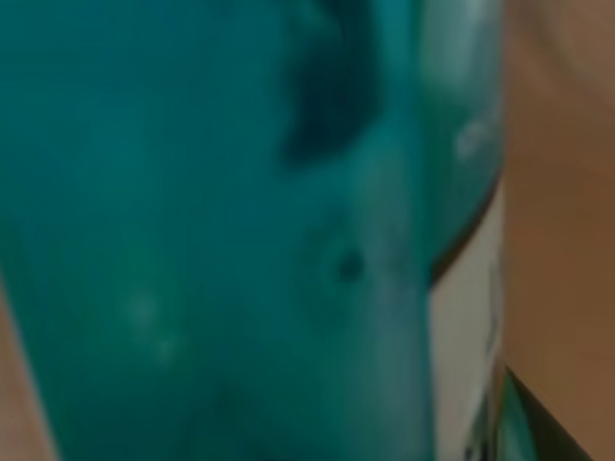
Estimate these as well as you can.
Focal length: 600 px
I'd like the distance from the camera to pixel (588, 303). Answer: I'd say 250mm.
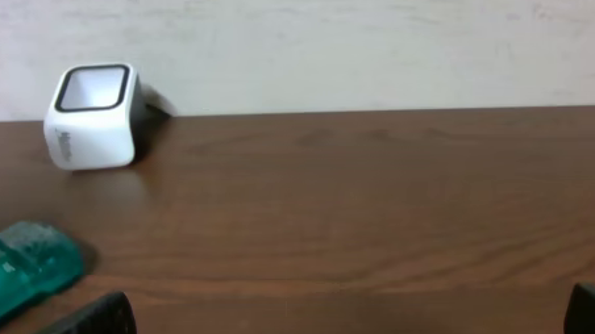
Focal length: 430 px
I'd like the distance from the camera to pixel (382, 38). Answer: I'd say 540mm.
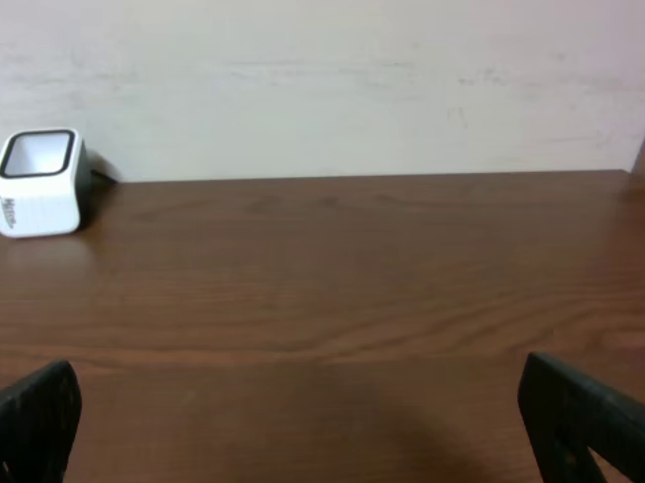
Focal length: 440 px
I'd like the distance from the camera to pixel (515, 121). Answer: I'd say 604mm.
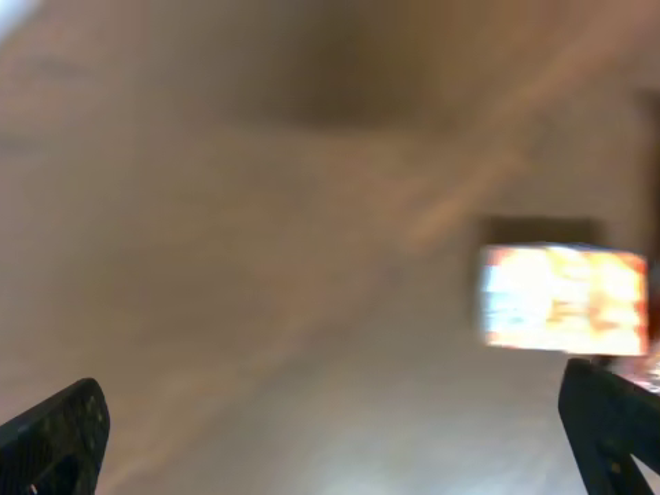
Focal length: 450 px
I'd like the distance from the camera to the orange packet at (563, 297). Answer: I'd say 233mm.
